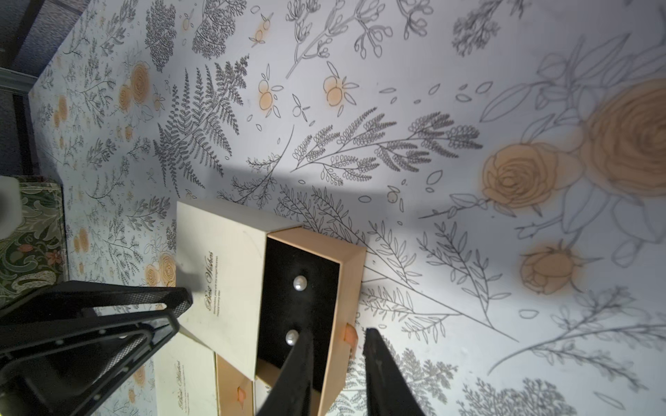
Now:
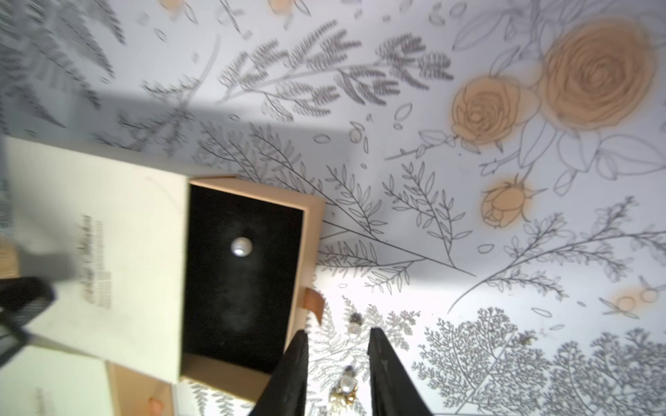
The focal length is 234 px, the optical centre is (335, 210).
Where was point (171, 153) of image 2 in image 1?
[261, 206]
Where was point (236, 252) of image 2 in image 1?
[296, 287]
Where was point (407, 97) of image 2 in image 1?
[437, 164]
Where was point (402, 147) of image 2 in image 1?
[434, 208]
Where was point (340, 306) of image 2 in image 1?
hidden
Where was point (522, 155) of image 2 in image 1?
[566, 220]
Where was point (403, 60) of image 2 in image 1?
[433, 134]
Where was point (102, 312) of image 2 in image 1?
[214, 317]
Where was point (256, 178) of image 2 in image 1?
[315, 227]
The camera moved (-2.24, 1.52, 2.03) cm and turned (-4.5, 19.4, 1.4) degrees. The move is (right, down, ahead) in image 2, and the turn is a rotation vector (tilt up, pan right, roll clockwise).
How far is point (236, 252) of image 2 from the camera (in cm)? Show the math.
Same point in image 1: (296, 287)
Lens distortion: small
Without the rotation = (296, 287) rotated by (4.5, -19.4, -1.4) degrees = (210, 277)
Shift in x = 210 − 236 = -26 px
Pixels from centre = 210 − 335 = -125 px
Depth = (focal length × move right − pixels from centre × move ahead) ÷ shift = (234 × (-2.24) − (-125) × 2.03) ÷ (-26) = (-524.16 − (-253.75)) ÷ (-26) = -270.41 ÷ (-26) = 10.4 cm
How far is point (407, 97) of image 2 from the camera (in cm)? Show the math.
Same point in image 1: (437, 164)
Lens distortion: small, but non-square pixels can throw off triangulation
Depth ≈ 10.2 cm
